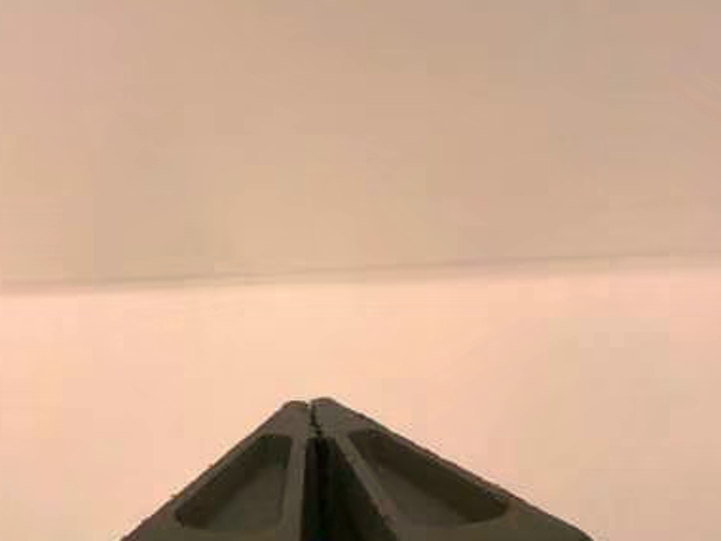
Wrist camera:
- estimated depth of the surface at x=646, y=399: 24.1 in
- distance from camera to the surface at x=623, y=188: 26.5 in
- nearest pick (the surface at x=44, y=190, the surface at x=693, y=186): the surface at x=44, y=190
